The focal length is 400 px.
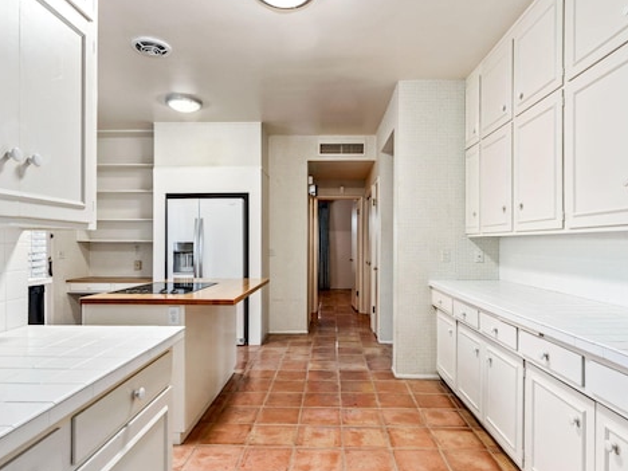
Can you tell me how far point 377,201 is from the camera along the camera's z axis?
495 centimetres

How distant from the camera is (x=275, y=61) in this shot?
10.3 feet

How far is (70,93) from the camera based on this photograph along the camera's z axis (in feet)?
4.50

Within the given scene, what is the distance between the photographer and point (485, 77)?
9.82 ft

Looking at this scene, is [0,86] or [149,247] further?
[149,247]

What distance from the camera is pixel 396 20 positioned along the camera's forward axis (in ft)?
8.15

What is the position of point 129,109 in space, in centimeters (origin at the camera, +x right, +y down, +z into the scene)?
(-198, -137, 451)

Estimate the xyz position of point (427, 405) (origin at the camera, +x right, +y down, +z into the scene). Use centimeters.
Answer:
(87, 130, 300)

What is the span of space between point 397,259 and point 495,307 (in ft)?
4.73

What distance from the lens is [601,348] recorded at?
1.28m

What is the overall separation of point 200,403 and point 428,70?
10.2 feet

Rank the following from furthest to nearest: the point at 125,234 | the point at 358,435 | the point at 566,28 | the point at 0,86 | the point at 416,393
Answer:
1. the point at 125,234
2. the point at 416,393
3. the point at 358,435
4. the point at 566,28
5. the point at 0,86

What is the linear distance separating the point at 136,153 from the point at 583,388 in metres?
5.48

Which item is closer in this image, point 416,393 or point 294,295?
point 416,393

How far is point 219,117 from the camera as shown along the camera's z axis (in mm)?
4728

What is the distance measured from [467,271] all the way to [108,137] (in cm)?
479

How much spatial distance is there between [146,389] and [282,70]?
2.71 meters

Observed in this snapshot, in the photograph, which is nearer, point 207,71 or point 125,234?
point 207,71

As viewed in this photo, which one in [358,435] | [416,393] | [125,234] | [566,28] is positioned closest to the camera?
[566,28]

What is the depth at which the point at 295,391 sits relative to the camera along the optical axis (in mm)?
3429

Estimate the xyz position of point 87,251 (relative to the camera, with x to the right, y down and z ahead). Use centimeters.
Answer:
(-293, 20, 556)

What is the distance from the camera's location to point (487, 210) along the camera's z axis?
297 centimetres

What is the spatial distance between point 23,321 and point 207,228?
3.28m
